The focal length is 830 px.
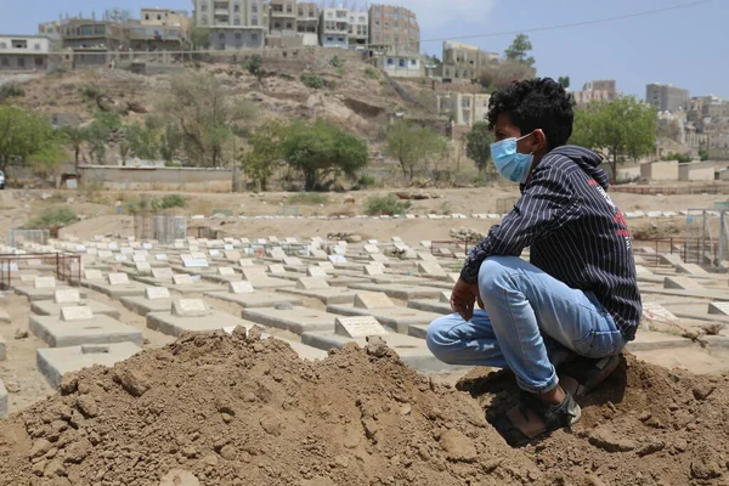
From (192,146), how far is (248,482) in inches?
2229

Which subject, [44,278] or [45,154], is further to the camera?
[45,154]

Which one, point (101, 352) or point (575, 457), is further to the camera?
point (101, 352)

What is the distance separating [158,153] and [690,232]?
152 feet

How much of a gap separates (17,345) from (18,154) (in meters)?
43.4

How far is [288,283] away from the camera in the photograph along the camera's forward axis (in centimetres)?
1146

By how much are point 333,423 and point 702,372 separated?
9.07ft

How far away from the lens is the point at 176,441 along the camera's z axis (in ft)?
9.05

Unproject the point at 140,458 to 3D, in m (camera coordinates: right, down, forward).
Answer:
(-0.73, 0.70, 2.71)

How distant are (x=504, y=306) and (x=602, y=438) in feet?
1.97

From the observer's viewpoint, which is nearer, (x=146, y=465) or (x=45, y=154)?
(x=146, y=465)

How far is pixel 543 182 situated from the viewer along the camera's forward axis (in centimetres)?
309

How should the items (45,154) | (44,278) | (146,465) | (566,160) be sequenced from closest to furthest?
(146,465) < (566,160) < (44,278) < (45,154)

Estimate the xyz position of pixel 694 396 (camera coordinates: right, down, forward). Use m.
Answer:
(1.28, 0.60, 3.24)

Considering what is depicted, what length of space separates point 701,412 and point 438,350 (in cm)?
103

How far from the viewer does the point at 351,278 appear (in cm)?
1202

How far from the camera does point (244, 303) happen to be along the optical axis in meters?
9.15

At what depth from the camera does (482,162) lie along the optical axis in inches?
2488

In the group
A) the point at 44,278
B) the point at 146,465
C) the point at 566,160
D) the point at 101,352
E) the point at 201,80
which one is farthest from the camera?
the point at 201,80

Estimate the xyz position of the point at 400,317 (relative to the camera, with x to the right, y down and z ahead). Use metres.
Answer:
(0.32, 0.67, 7.46)

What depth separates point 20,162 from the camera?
1902 inches

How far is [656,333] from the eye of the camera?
612cm

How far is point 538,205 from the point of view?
10.0 ft
